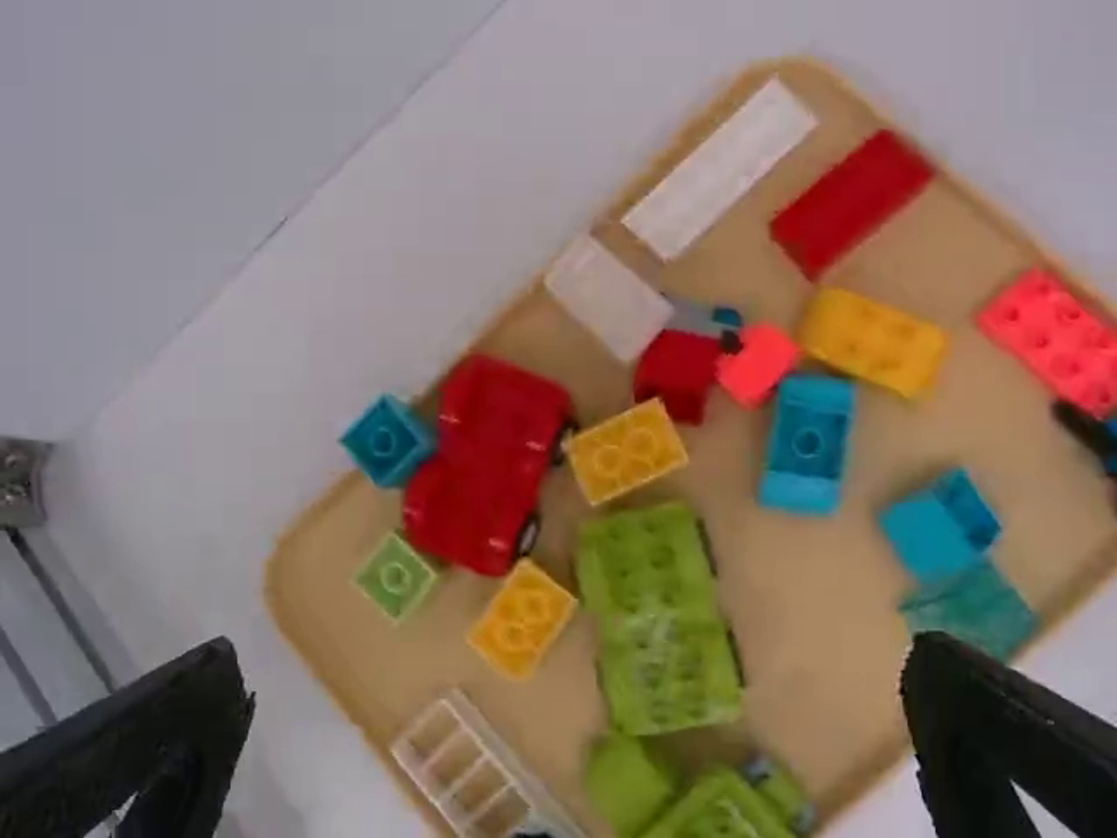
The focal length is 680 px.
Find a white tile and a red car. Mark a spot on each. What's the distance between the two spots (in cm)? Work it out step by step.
White tile: at (719, 170), depth ≈ 32.3 cm
Red car: at (487, 461), depth ≈ 31.4 cm
Gap in the image plane ≈ 17.6 cm
Depth gap = 32.3 - 31.4 = 0.9 cm
Straight-line distance = sqrt(gap in the image plane^2 + depth gap^2) = sqrt(17.6^2 + 0.9^2) = 17.6 cm
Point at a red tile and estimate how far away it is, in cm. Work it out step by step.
Pixel: (854, 203)
Edges: (788, 253), (914, 148)
Size in pixels = sqrt((914 - 788)^2 + (253 - 148)^2) = 164 px
Actual size ≈ 6.8 cm
Distance = focal length * actual size / size in pixels = 680 * 6.8 / 164 = 28.2 cm
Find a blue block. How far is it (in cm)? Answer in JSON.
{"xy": [808, 442], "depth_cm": 29.4}
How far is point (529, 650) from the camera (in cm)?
30.8
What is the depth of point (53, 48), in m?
0.251
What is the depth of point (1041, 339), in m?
0.288
